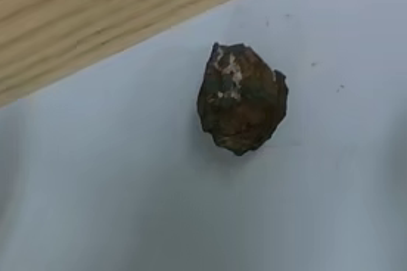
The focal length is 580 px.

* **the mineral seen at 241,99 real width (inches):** 0.8
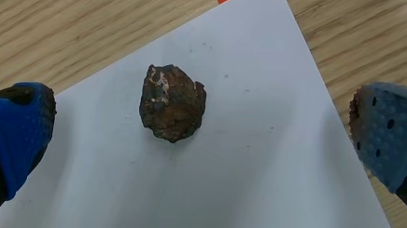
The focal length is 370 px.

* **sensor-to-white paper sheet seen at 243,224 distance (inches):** 5.7
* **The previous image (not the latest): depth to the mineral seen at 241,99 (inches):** 5.1
